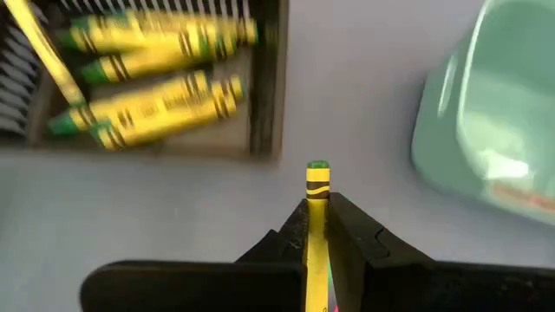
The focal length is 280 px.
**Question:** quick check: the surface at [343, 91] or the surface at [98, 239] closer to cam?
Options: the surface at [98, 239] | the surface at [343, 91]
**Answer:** the surface at [98, 239]

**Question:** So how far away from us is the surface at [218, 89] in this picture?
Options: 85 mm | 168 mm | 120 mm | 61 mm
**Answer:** 168 mm

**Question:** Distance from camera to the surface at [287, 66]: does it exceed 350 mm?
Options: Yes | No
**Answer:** No

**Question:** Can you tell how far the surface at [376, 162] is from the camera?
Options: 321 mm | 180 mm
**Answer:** 180 mm

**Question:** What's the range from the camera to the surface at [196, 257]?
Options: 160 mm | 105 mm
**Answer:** 160 mm

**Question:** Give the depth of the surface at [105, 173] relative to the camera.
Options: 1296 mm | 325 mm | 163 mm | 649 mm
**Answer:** 163 mm

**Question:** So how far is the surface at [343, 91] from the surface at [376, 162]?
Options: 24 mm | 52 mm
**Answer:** 52 mm

